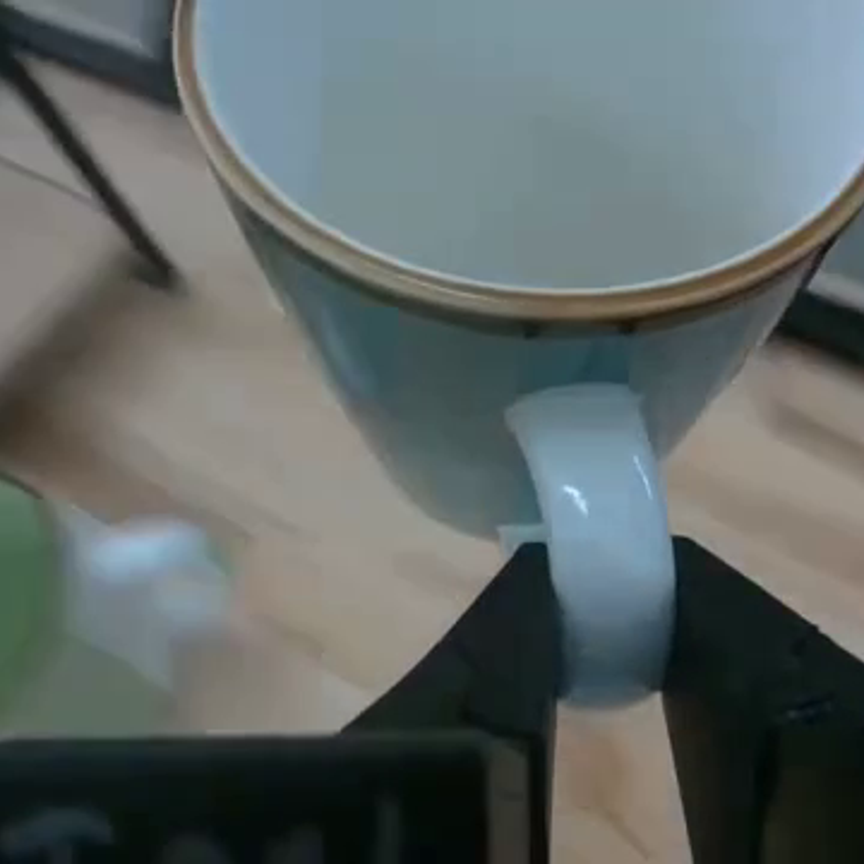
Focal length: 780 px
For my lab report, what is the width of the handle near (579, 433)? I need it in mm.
14 mm
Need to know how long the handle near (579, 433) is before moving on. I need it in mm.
39 mm
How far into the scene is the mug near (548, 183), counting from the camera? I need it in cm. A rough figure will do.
14 cm
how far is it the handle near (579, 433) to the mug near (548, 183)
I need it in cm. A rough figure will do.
6 cm
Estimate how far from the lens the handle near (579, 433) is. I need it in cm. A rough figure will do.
10 cm
